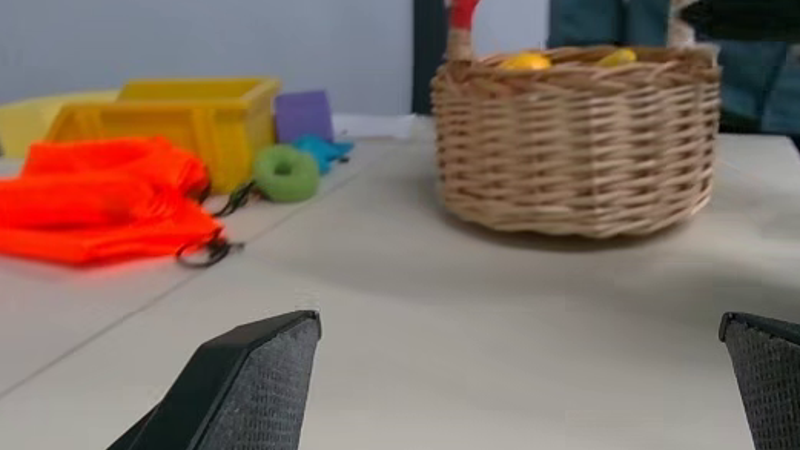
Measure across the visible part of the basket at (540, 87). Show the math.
True span ≈ 17.9 cm
Endpoints: (433, 97), (719, 71)
Apparent span = √((719 - 433)² + (97 - 71)²) = 287 px
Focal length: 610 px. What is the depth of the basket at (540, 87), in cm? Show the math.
Distance from the camera = focal length × true span / apparent span = 610 × 17.9 / 287 = 38.0 cm
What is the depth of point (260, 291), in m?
0.342
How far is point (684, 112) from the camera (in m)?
0.360
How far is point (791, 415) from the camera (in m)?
0.082
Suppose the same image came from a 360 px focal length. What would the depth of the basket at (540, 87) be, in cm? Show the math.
Distance from the camera = focal length × true span / apparent span = 360 × 17.9 / 287 = 22.5 cm
